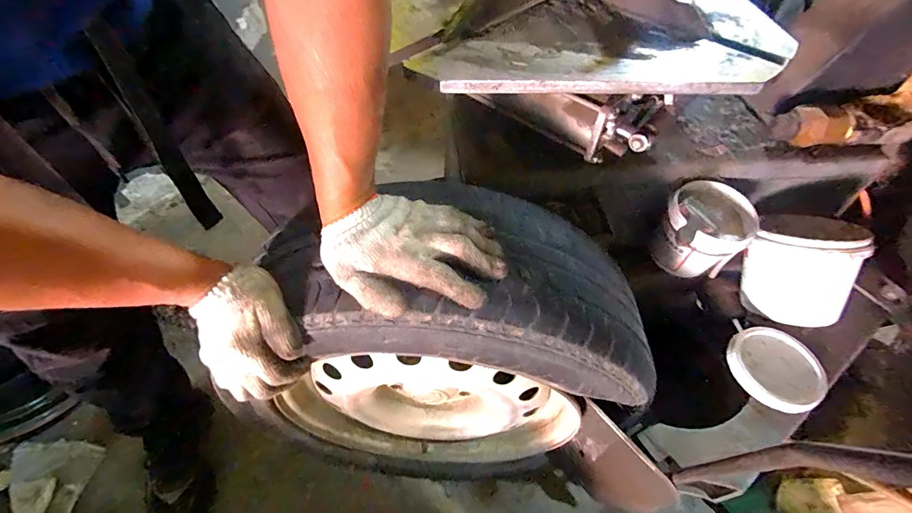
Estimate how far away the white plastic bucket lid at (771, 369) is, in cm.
63.4
